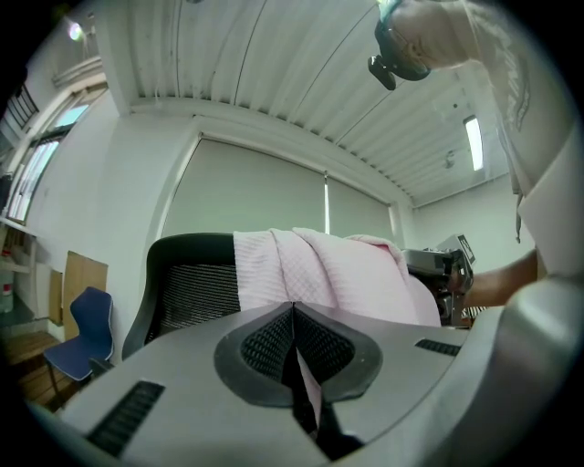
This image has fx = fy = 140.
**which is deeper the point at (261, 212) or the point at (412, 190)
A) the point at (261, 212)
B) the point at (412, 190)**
B

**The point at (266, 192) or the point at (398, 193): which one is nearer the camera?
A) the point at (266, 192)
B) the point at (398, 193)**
A

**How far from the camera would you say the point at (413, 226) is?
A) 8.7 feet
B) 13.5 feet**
A

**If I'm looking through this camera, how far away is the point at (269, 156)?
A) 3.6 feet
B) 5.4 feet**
B

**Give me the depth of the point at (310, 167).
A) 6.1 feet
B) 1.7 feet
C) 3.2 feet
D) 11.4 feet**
A

